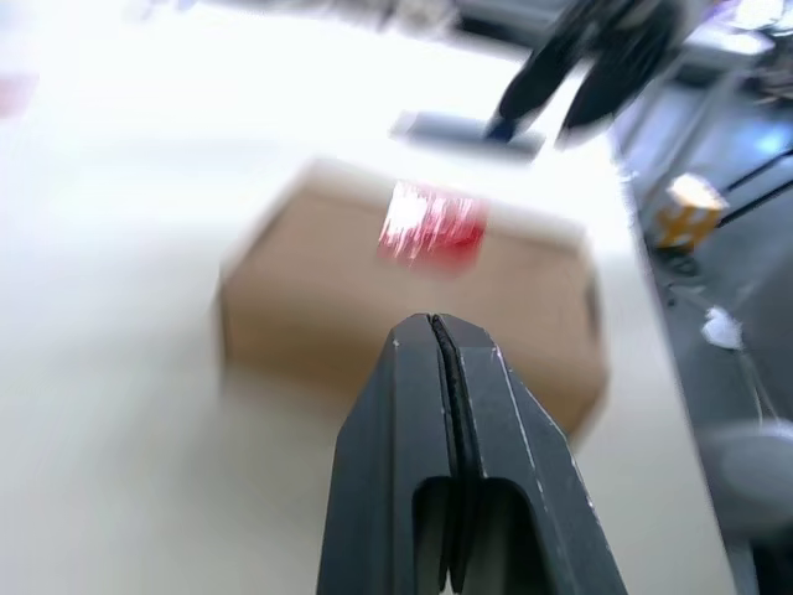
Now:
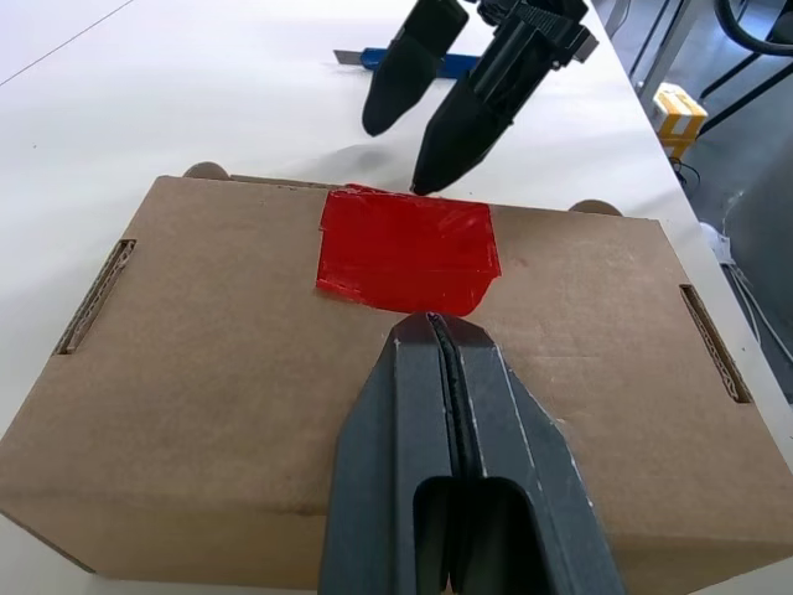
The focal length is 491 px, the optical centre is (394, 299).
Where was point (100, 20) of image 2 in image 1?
[232, 68]
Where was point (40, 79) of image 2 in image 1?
[193, 105]
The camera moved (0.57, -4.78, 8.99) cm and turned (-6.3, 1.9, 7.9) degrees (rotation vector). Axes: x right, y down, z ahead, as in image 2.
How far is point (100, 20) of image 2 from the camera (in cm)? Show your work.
Match in image 1: (232, 68)
Lens distortion: small
With the camera's turn undone = (232, 68) rotated by (6.3, -1.9, -7.9) degrees = (167, 23)
Disparity in x = 167 − 100 = 67 px
Pixels from centre = 167 − 394 = -227 px
Depth = (focal length × move right − pixels from centre × move ahead) ÷ disparity = (491 × 0.57 − (-227) × 8.99) ÷ 67 = (279.87 − (-2040.73)) ÷ 67 = 2320.6 ÷ 67 = 34.6 cm
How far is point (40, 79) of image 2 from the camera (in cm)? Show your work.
Match in image 1: (193, 105)
Lens distortion: small
With the camera's turn undone = (193, 105) rotated by (6.3, -1.9, -7.9) degrees = (133, 69)
Disparity in x = 133 − 40 = 93 px
Pixels from centre = 133 − 394 = -261 px
Depth = (focal length × move right − pixels from centre × move ahead) ÷ disparity = (491 × 0.57 − (-261) × 8.99) ÷ 93 = (279.87 − (-2346.39)) ÷ 93 = 2626.26 ÷ 93 = 28.2 cm
